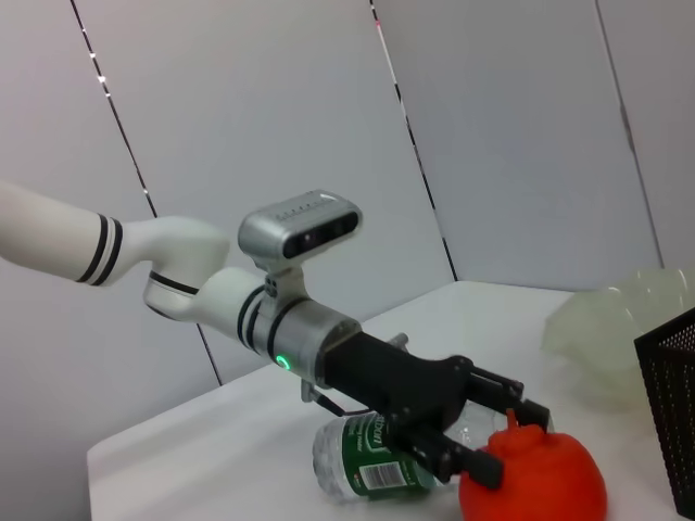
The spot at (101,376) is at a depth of 89.0 centimetres.
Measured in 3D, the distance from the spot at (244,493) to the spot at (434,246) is 56.2 centimetres.
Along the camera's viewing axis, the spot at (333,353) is 46.6 centimetres out.
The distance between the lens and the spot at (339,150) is 98.1 centimetres.
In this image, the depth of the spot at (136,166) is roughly 88.4 centimetres.
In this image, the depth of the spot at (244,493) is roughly 58.7 centimetres.
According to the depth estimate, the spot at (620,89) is 64.8 centimetres from the camera.
